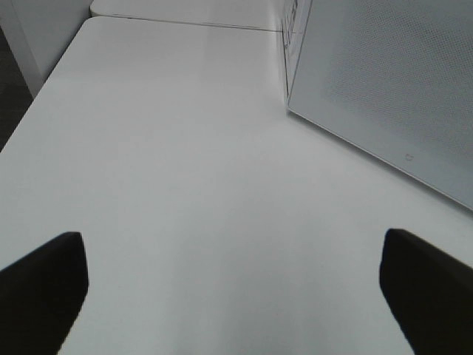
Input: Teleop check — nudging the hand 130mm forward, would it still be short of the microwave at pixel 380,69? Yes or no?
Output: Yes.
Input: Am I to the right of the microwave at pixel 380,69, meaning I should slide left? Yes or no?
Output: No.
